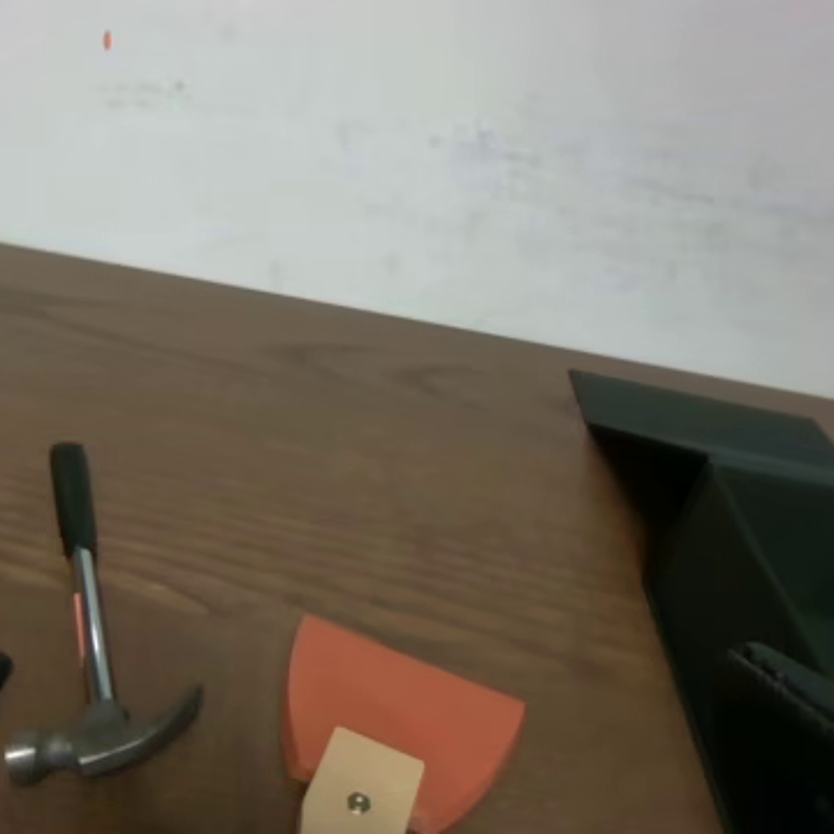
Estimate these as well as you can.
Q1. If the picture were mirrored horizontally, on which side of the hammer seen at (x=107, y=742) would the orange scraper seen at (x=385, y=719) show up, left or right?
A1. left

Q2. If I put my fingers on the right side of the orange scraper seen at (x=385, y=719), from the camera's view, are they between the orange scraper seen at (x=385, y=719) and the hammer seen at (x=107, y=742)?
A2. no

